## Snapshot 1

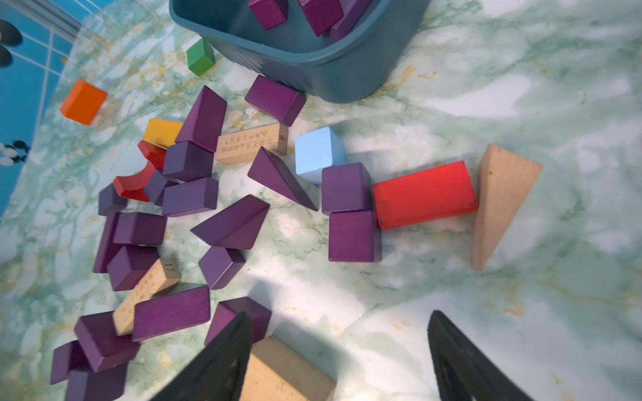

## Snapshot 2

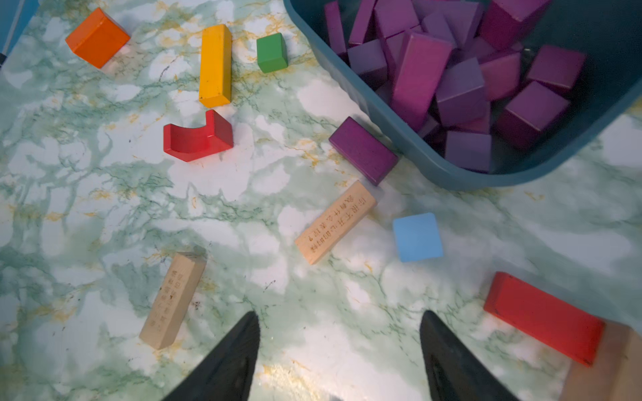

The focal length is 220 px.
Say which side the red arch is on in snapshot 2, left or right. left
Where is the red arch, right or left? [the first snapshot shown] left
